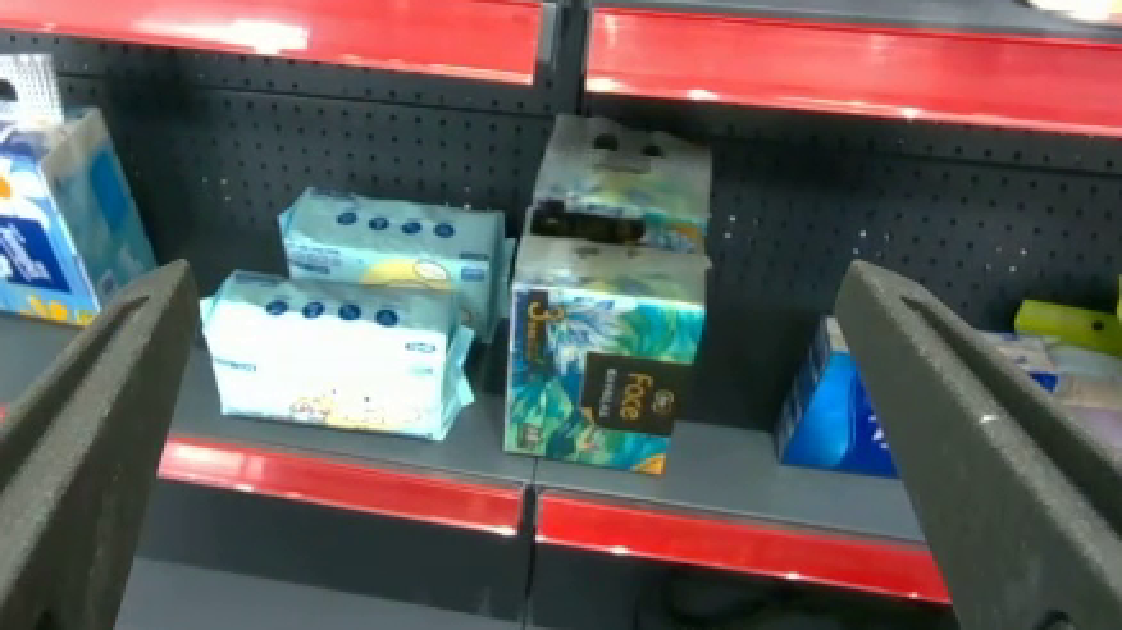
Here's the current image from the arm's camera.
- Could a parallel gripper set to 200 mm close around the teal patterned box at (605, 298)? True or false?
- True
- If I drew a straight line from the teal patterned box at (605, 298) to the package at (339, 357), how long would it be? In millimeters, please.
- The estimated distance from the package at (339, 357) to the teal patterned box at (605, 298) is 222 mm.
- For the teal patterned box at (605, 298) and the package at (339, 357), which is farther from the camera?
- In this photo, of the teal patterned box at (605, 298) and the package at (339, 357), the more distant one is the package.
